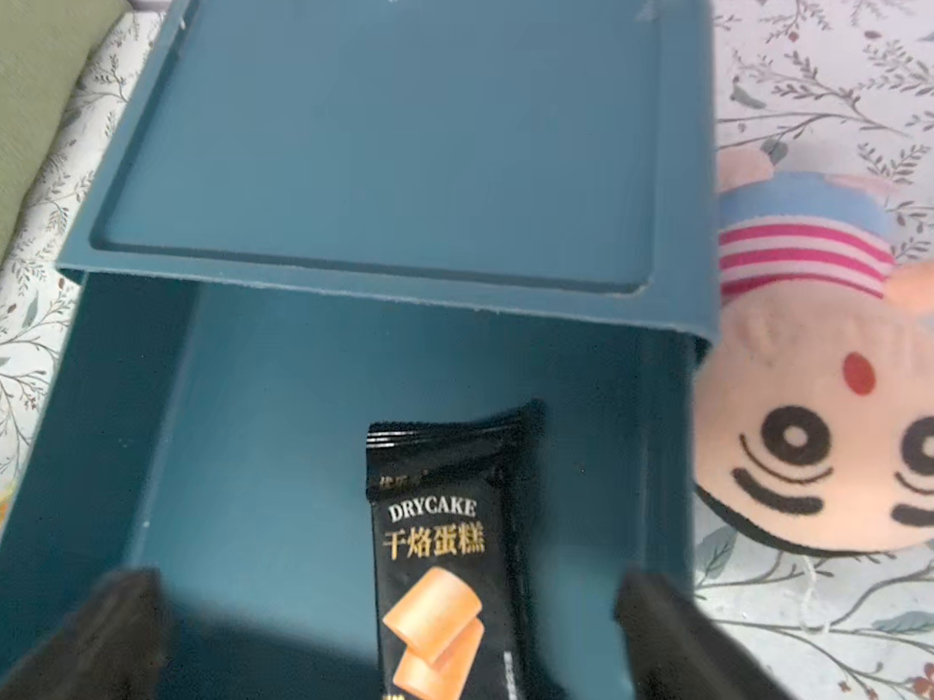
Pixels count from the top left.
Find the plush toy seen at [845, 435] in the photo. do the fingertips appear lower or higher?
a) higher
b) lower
b
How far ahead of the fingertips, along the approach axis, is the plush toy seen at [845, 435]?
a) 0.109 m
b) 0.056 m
a
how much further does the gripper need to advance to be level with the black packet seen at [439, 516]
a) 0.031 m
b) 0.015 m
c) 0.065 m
c
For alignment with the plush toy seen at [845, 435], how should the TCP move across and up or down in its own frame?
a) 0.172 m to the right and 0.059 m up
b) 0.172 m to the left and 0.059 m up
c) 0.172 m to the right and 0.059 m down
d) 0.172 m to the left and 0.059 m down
c
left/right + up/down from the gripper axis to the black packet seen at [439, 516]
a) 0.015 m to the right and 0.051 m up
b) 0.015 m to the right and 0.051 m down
b
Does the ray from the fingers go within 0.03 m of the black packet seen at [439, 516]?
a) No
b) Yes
a
